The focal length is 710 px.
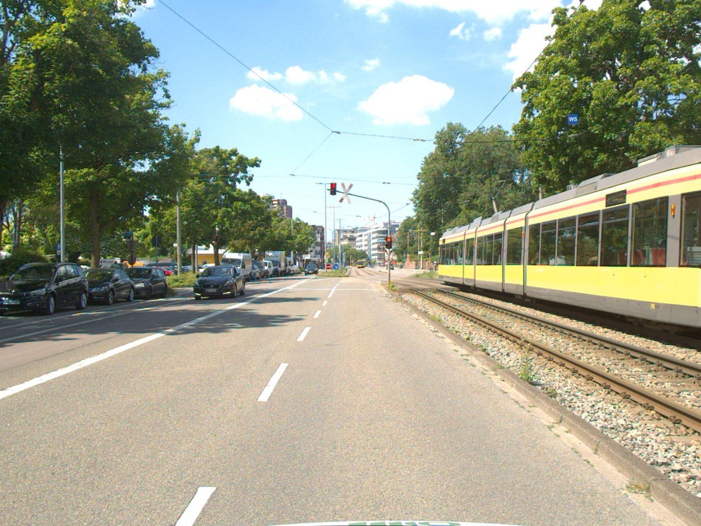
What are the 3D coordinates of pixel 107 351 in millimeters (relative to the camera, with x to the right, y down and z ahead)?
(-4168, 1440, 12241)

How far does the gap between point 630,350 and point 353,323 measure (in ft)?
24.2

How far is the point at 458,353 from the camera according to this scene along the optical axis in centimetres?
1184

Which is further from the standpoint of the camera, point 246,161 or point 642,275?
point 246,161

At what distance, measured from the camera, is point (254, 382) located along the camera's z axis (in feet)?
29.1

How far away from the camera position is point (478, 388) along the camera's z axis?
8524mm

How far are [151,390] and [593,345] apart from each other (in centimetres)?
840

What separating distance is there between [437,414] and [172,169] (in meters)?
32.0

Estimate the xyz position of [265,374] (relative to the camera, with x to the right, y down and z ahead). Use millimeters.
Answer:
(-1146, 1438, 9602)

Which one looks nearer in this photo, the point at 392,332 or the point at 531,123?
the point at 392,332

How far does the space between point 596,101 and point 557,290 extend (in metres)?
16.8

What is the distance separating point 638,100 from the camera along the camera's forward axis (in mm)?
38090

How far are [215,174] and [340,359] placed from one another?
48693 millimetres

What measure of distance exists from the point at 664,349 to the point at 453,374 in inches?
207

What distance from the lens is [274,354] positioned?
11726 millimetres

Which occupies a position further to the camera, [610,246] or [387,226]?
[387,226]

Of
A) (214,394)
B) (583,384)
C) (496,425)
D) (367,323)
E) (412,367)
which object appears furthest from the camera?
(367,323)

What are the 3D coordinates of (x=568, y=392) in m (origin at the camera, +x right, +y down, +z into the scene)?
(2.57, 1.45, 8.29)

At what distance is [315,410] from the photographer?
7.22 m

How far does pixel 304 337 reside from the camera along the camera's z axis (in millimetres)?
14627

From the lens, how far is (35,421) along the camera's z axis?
22.5 feet

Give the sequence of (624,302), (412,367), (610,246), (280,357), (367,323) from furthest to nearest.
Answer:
(367,323) > (610,246) > (624,302) > (280,357) > (412,367)

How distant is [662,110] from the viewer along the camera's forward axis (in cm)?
3352
